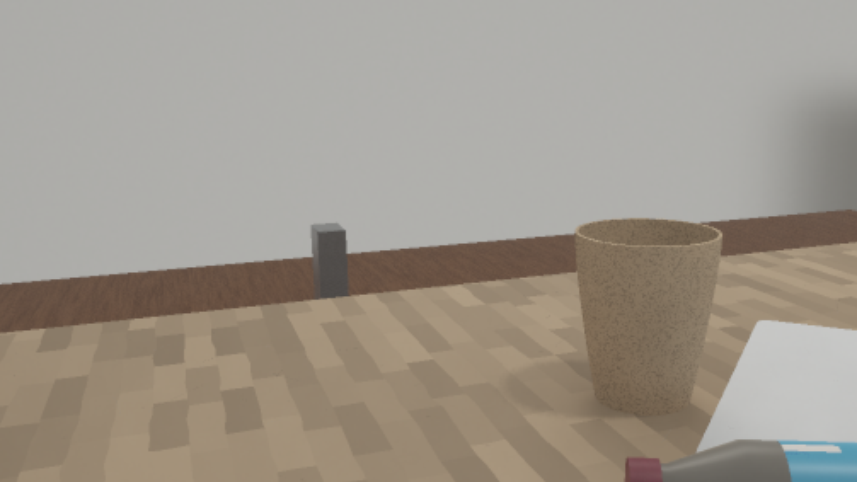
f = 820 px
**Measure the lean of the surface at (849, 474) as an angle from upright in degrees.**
55 deg

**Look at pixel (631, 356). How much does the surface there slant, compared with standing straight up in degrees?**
9 deg

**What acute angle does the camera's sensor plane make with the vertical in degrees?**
12 deg

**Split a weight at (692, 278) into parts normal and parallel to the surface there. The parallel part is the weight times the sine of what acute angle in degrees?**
84 deg

